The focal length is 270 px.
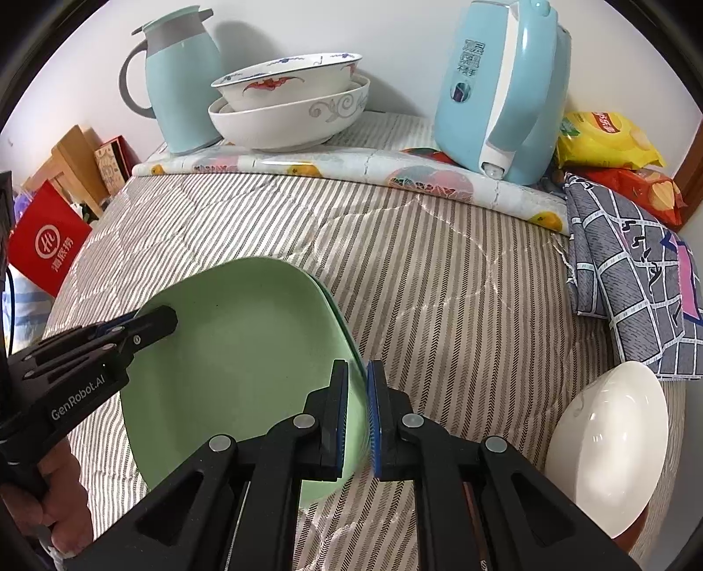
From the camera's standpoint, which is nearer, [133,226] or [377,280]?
[377,280]

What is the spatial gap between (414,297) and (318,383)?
9.3 cm

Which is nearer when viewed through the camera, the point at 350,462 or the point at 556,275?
the point at 350,462

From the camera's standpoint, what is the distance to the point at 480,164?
0.23m

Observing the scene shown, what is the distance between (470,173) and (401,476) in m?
0.24

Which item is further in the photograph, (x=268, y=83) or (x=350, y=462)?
(x=268, y=83)

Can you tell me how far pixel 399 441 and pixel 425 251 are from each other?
0.17 m

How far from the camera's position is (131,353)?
10.5 centimetres

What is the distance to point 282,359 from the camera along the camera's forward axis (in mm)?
155

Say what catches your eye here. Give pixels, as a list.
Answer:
- white bowl (611,444)

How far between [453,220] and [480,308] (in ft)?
0.29

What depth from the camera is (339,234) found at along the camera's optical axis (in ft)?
0.73

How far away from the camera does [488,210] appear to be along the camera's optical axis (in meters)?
0.23

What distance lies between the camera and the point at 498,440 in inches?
2.49

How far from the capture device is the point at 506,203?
0.692ft

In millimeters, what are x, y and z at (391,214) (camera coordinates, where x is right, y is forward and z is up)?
(30, 231, 76)

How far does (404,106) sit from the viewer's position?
0.33 meters

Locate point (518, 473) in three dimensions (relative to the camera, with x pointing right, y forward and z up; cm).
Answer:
(4.2, 5.0, -4.5)
